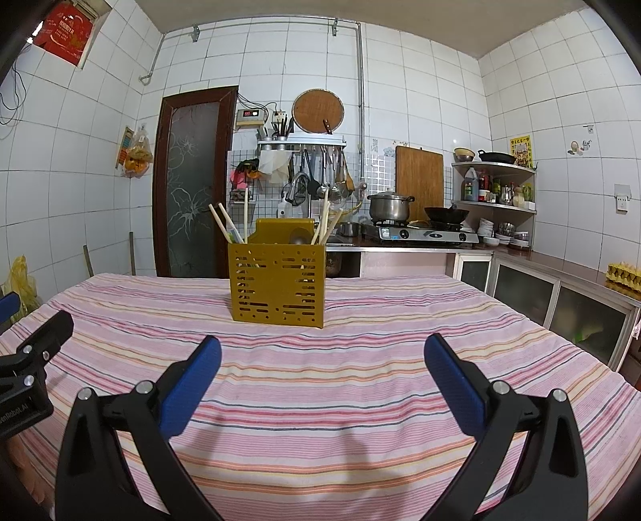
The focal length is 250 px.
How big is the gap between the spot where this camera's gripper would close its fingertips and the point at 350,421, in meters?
0.126

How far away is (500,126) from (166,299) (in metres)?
2.667

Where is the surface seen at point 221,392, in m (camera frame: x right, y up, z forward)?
(-0.104, -0.135, 0.216)

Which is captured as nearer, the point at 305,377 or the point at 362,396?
the point at 362,396

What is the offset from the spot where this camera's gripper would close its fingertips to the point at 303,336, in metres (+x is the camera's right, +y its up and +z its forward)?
(-0.026, -0.068, 0.210)

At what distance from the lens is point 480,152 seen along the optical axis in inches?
60.11

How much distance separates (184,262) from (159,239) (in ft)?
0.953

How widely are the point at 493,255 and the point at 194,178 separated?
2140 millimetres

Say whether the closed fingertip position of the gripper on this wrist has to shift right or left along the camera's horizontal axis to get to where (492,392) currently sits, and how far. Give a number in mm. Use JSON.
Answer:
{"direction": "right", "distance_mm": 54}

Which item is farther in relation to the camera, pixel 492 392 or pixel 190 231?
pixel 190 231

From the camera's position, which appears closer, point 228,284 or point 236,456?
point 236,456

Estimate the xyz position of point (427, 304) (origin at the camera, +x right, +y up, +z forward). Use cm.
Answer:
(21.2, -8.3, 45.7)

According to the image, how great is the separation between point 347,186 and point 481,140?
147.6 centimetres

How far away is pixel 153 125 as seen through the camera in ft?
4.583

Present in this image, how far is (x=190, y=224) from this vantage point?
1.642 metres

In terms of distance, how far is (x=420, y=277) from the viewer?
24.49 inches

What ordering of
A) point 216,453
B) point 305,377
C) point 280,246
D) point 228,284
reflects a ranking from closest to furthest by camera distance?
point 216,453 → point 305,377 → point 280,246 → point 228,284

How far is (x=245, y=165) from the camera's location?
4.900ft

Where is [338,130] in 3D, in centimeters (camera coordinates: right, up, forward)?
(12.1, 95.8, 160.0)

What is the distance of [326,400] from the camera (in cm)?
21.7

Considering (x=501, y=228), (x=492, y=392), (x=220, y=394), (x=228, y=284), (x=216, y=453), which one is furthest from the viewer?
(x=501, y=228)

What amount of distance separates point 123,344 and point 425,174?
2000 mm

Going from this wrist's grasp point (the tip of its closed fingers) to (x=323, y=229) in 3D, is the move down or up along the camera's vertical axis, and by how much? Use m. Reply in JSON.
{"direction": "up", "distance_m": 0.095}

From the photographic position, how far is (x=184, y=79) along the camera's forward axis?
134.3cm

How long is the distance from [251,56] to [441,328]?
2.140m

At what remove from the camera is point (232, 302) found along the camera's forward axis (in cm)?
38.6

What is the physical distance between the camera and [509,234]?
61.56 inches
